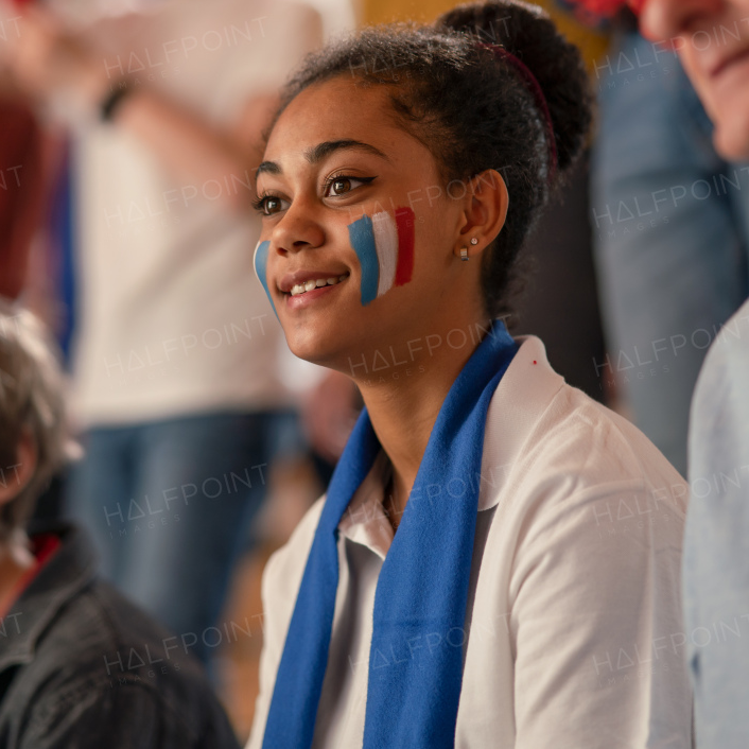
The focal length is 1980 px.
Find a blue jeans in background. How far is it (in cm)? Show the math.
Location: (175, 512)
Edges: (167, 627), (183, 418)
Size in the image = √((183 − 167)² + (627 − 418)²) = 210 px
Physical size ≈ 27.6 cm
Depth = focal length × physical size ÷ size in the image = 1980 × 27.6 ÷ 210 = 260.2 cm
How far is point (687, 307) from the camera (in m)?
2.05
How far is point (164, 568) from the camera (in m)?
2.55
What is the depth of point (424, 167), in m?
1.77
